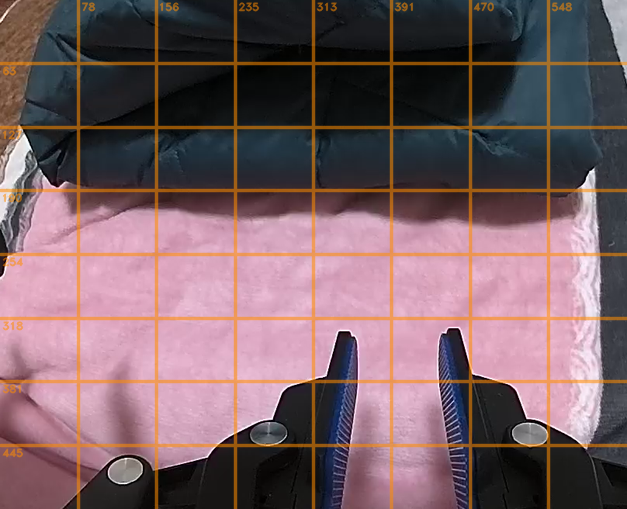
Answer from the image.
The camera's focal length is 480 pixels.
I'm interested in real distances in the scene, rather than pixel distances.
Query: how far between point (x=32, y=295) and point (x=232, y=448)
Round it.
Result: 9 inches
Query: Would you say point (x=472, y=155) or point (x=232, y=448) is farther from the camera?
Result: Point (x=472, y=155)
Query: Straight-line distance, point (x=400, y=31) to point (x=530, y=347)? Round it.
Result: 5 inches
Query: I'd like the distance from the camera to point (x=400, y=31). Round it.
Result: 6 inches
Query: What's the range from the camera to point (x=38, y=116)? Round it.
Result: 8 inches
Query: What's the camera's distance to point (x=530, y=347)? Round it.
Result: 7 inches
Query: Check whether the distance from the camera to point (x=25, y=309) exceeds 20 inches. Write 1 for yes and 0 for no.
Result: 0
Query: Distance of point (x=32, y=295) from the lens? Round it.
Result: 10 inches
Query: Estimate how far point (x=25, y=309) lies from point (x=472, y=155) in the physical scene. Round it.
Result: 10 inches
